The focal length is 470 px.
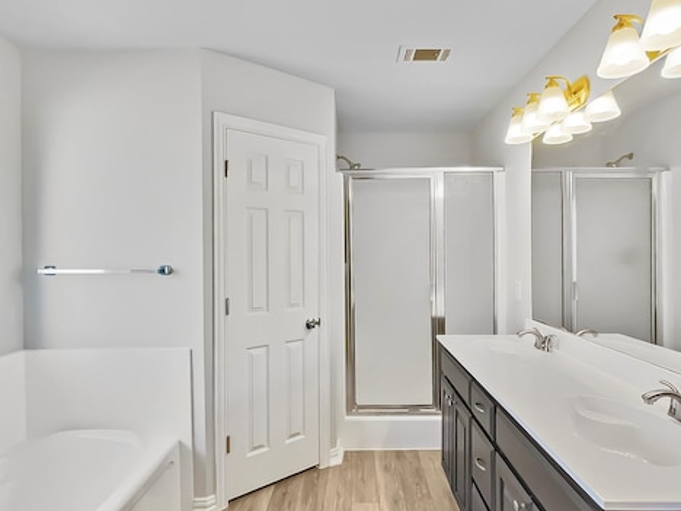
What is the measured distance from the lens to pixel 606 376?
182 cm

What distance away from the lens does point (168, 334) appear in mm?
2437

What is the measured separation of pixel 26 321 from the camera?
8.02 ft

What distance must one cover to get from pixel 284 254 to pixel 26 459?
1556 millimetres

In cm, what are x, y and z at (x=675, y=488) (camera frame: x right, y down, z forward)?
(69, 48, 97)

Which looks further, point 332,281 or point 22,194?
point 332,281

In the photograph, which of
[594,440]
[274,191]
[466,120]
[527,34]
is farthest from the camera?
[466,120]

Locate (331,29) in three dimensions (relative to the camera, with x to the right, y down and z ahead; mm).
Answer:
(-43, -1052, 2160)

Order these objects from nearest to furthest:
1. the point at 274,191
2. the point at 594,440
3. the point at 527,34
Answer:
the point at 594,440, the point at 527,34, the point at 274,191

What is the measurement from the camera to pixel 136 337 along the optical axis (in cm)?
244

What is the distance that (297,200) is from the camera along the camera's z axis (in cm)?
282

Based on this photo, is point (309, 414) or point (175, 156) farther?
point (309, 414)

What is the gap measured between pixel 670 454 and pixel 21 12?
2.86 metres

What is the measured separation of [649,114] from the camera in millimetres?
1567

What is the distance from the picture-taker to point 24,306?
8.02ft

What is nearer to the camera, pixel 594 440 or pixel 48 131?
pixel 594 440

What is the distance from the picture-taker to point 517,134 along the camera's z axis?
2.43m

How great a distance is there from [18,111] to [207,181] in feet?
3.32

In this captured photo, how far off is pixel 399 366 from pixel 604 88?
84.3 inches

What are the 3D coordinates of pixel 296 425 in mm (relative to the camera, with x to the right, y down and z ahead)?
(-261, 1006, 2827)

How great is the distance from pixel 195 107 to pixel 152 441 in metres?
1.71

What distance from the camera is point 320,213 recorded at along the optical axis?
2.92m

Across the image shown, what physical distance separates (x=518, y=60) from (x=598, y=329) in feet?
4.86
